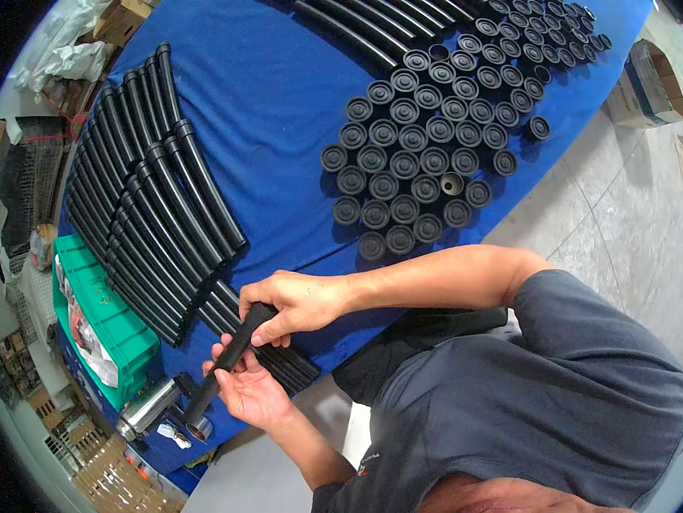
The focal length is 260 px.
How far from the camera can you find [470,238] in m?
0.321

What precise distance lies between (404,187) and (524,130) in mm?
203

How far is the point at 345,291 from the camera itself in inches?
11.21

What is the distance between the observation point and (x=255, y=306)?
0.287 m

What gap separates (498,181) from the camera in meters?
0.293

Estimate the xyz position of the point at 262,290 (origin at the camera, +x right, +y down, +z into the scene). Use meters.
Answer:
(-0.088, 0.037, 0.277)

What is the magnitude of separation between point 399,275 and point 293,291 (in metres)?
0.120

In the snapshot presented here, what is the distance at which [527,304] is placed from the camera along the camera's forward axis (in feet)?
0.713

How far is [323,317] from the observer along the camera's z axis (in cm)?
28.0

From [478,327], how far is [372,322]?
0.195 metres

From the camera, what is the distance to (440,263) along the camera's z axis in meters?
0.287

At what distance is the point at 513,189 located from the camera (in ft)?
0.972

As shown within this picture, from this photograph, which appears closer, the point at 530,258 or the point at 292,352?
the point at 530,258

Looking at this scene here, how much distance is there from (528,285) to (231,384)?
1.202ft

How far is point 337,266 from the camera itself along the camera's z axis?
367 millimetres

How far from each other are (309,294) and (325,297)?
1.8 cm

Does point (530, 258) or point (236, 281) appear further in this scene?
point (236, 281)

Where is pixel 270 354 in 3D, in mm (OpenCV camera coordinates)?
(-118, 157, 392)

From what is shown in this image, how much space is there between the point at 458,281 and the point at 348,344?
0.198 m

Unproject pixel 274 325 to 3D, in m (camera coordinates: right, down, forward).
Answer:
(-0.075, 0.075, 0.276)
